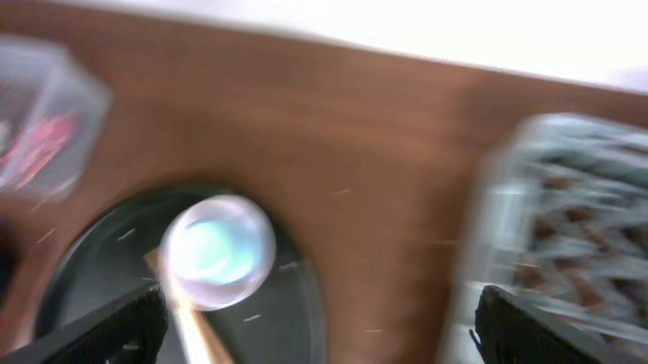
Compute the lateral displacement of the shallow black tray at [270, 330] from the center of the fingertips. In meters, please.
0.059 m to the left
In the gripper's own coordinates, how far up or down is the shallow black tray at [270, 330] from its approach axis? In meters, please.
0.238 m down
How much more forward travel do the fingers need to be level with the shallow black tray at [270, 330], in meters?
About 0.196 m
